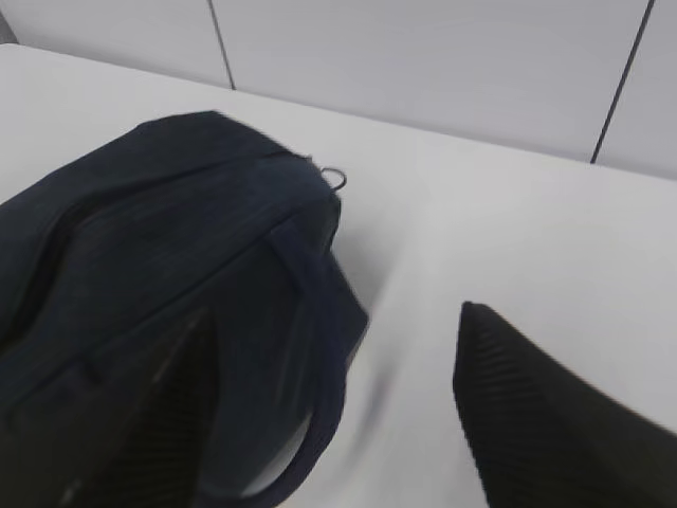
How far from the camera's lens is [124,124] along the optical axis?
604 millimetres

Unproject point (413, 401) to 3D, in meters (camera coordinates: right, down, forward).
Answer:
(0.049, 0.114, 0.355)

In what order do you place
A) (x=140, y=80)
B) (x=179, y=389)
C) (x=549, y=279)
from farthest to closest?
(x=140, y=80) > (x=549, y=279) > (x=179, y=389)

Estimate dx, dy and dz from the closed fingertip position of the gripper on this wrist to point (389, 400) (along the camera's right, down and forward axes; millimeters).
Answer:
(35, 89, 237)

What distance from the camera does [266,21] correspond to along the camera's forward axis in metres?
0.532

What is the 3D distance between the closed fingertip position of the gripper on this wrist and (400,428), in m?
0.250

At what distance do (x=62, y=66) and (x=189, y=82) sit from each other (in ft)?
0.650

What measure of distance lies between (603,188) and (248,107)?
0.381 metres

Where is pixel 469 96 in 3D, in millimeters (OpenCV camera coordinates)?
(120, -130, 489)

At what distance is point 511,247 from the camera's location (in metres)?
0.429

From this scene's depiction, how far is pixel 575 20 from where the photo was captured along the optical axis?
39.5 centimetres

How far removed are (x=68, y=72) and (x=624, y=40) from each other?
0.653 m

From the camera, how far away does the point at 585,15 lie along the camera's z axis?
389mm

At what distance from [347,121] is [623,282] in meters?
0.310

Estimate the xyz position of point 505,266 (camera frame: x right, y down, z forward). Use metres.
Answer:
(0.132, 0.025, 0.418)

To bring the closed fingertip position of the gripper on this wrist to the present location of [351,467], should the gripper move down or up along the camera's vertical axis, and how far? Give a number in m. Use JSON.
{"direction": "down", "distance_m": 0.123}

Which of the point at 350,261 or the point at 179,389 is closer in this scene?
the point at 179,389

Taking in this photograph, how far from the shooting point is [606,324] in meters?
0.377

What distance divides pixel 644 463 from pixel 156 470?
0.070 m

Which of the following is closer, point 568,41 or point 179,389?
point 179,389

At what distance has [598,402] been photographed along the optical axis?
81 mm

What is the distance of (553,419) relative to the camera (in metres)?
0.075

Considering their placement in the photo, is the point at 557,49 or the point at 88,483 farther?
the point at 557,49

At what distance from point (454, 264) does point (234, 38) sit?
34.8cm

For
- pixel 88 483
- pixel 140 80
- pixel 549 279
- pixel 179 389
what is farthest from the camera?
pixel 140 80

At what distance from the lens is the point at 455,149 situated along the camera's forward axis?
0.513 meters

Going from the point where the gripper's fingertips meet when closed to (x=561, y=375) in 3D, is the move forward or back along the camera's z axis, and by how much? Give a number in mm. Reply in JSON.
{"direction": "back", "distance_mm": 32}
